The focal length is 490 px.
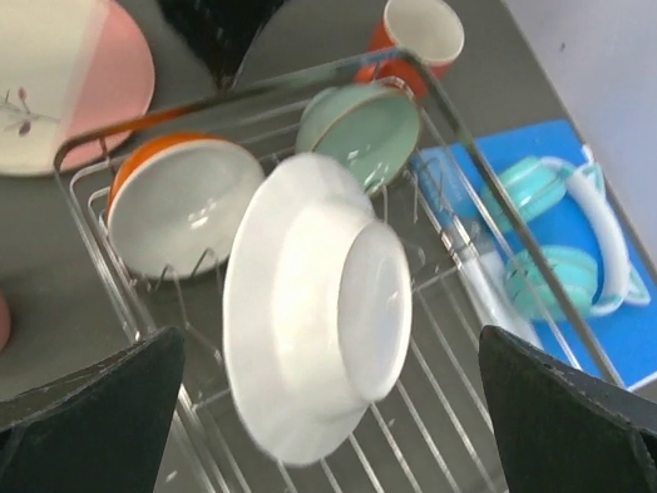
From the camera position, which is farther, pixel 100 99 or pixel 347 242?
pixel 100 99

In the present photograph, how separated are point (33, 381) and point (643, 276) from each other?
0.634m

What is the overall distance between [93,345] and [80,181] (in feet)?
0.464

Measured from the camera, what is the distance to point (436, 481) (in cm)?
41.8

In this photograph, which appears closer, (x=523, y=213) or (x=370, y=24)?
(x=523, y=213)

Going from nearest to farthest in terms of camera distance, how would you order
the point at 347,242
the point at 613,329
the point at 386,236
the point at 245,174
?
the point at 347,242 → the point at 386,236 → the point at 245,174 → the point at 613,329

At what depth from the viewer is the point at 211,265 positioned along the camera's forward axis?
0.385 m

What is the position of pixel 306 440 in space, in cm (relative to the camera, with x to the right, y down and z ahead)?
(-1.3, 11.9, 29.6)

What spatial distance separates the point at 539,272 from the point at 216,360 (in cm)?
29.5

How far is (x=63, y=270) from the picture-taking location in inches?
15.55

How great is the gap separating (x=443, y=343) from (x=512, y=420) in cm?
35.7

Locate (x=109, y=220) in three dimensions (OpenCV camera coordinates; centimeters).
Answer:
(-14.0, -1.7, 31.8)

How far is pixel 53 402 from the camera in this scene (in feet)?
0.290

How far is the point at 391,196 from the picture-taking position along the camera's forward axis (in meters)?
0.508

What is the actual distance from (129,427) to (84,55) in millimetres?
447

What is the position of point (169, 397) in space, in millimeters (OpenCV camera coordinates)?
(-44, 42, 135)

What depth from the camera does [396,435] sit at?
0.422 meters

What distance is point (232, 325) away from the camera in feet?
0.821

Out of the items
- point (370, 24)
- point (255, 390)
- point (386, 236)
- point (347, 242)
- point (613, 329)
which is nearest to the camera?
point (255, 390)

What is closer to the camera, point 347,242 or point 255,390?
point 255,390

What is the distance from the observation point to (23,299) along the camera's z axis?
0.380 metres

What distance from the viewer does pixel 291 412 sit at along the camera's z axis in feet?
0.914

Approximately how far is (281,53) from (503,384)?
1.584 ft
